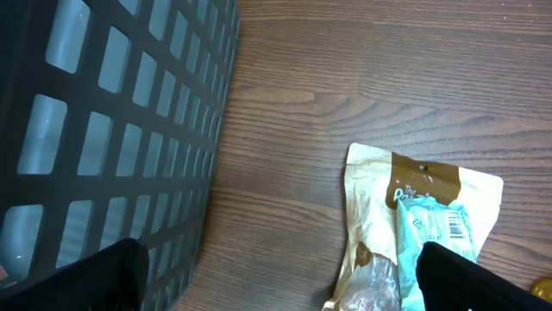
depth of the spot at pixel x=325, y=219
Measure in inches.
~11.9 inches
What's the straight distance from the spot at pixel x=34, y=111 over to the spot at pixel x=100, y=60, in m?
~0.032 meters
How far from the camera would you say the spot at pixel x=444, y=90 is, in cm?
~29.7 centimeters
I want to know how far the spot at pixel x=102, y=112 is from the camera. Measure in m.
~0.113 meters
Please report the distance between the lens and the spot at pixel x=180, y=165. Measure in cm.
~20.2 centimeters
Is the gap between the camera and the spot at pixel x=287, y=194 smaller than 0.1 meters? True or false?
false
